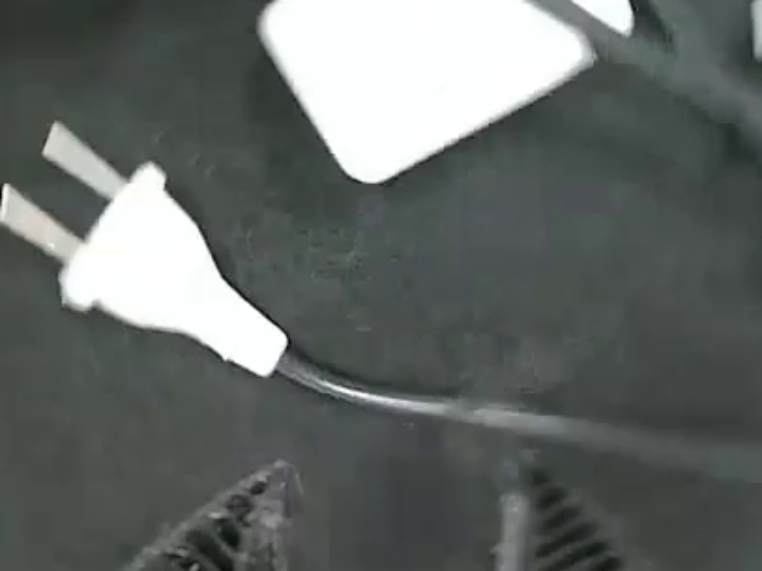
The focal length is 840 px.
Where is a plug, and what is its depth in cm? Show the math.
Pixel: (145, 266)
Edges: (86, 310), (196, 222)
Apparent size = √((196 − 86)² + (310 − 222)²) = 141 px
Physical size ≈ 2.8 cm
Depth = focal length × physical size ÷ apparent size = 840 × 2.8 ÷ 141 = 16.7 cm
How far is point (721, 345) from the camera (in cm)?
17.3
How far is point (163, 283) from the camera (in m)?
0.161
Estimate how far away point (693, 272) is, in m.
0.166
